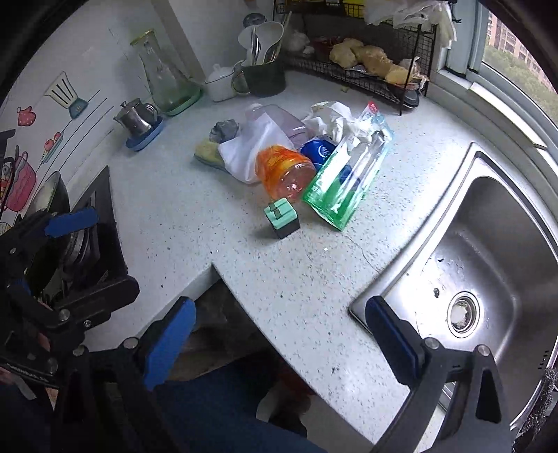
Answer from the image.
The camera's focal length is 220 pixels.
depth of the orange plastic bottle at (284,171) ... 21.9 cm
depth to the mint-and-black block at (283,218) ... 22.0 cm
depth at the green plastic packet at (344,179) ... 23.9 cm
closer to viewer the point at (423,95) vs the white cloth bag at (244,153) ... The white cloth bag at (244,153)
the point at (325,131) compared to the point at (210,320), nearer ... The point at (325,131)
